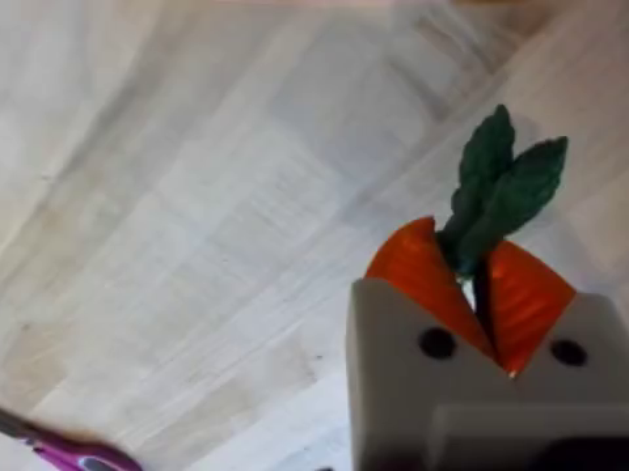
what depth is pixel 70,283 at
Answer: 363 millimetres
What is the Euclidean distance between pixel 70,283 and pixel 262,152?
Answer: 187 millimetres
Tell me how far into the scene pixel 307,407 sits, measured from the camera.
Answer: 371 millimetres
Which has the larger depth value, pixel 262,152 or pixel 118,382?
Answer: Pixel 118,382
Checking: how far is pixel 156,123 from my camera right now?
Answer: 300 millimetres
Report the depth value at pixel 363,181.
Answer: 292 millimetres
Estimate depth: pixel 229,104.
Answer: 286 millimetres
